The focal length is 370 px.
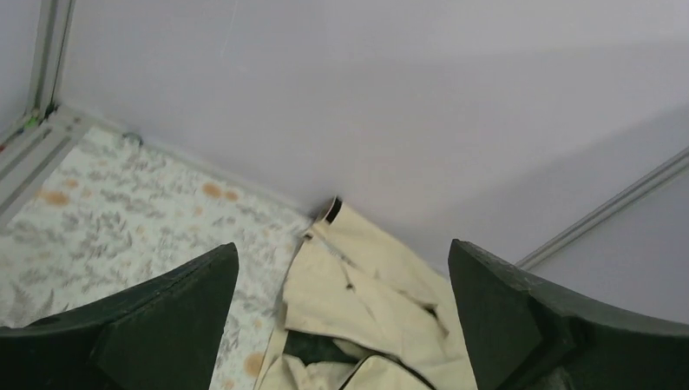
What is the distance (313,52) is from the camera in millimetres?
654

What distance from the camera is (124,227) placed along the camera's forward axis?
591 mm

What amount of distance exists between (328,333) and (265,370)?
0.117 meters

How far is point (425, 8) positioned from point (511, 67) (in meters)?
0.204

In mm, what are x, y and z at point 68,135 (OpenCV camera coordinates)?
(-479, -104, 649)

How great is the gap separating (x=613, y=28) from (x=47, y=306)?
967 millimetres

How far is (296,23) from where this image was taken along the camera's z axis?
62.2 centimetres

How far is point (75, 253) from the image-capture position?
521 mm

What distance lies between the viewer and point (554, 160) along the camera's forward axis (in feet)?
2.751

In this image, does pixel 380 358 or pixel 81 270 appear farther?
pixel 380 358

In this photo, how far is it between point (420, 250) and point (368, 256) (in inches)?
8.13

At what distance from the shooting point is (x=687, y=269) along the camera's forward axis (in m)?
0.760

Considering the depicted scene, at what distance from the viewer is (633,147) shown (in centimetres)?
82.5

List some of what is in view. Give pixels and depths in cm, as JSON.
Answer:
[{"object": "jacket", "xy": [362, 286], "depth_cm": 80.7}]

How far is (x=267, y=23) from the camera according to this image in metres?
0.620

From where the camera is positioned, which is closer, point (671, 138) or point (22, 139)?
point (22, 139)

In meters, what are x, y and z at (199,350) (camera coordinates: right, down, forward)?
(-0.043, 0.046, 0.111)
